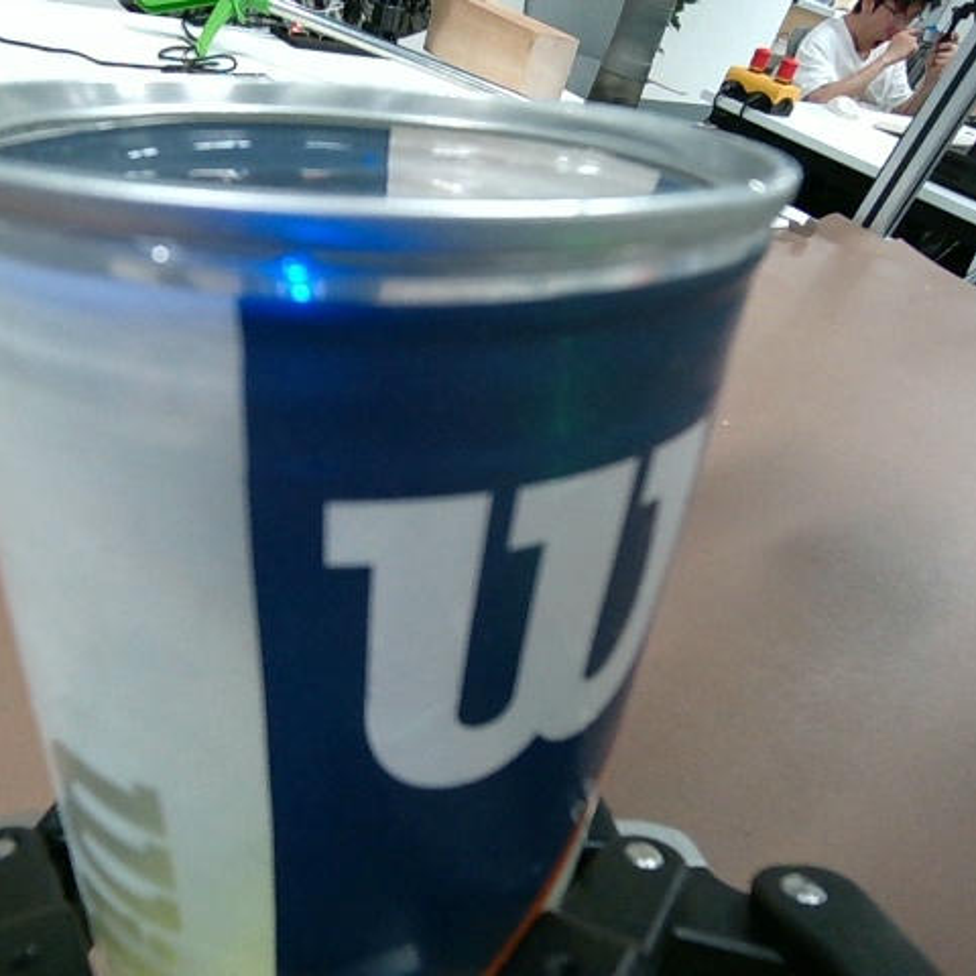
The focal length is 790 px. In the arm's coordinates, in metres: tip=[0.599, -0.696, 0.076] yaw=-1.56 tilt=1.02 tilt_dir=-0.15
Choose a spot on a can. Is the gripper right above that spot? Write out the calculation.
Can: at (336, 377)
Going straight down, the gripper lands at: (288, 946)
Error right in the picture ≈ -0.023 m (measured parallel to the ground, though from here the point appears right of the landing spot)
Error up in the picture ≈ -0.038 m (measured parallel to the ground, though from here the point appears above the landing spot)
Picture right, in the arm's axes = (cos(yaw), sin(yaw)) = (cos(-1.56), sin(-1.56)) = (0.011, -1.000)
Picture up, in the arm's axes = (-sin(yaw), cos(yaw)) = (1.000, 0.011)
Move = error right × picture right + error up × picture up = -0.023 × (0.011, -1.000) + (-0.038) × (1.000, 0.011) = (-0.038, 0.023) m
Target = tip + move = (0.599, -0.696) + (-0.038, 0.023) = (0.561, -0.673) m
Length of the move = √((-0.038)² + 0.023²) = 0.044 m
Lined up (within 0.02 m)? 0.044 ≥ 0.02, so no
